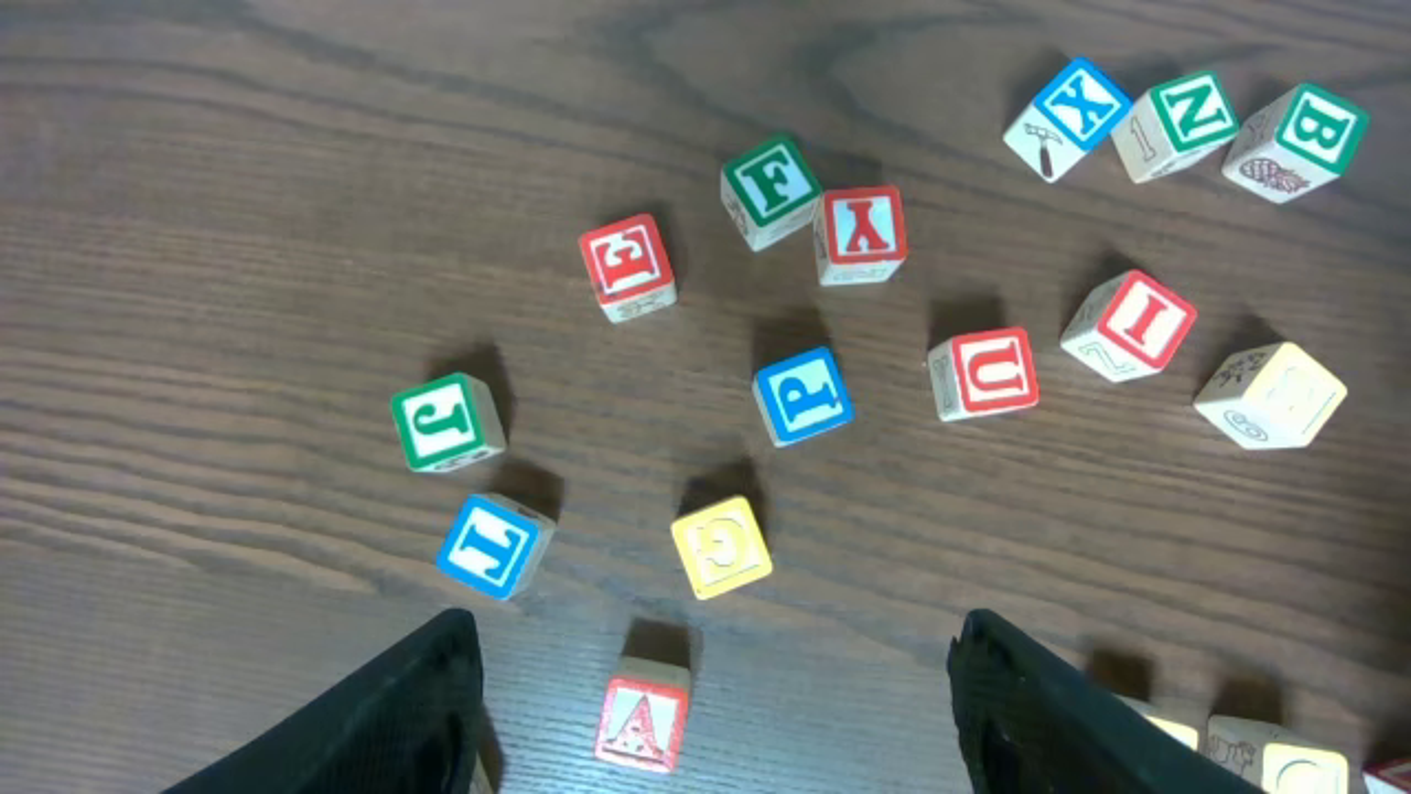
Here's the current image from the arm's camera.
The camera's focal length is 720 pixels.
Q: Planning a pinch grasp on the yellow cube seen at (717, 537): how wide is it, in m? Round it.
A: 0.03m.
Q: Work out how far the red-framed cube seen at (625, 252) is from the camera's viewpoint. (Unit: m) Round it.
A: 0.28m.
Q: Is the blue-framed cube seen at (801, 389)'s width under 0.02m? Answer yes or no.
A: No.
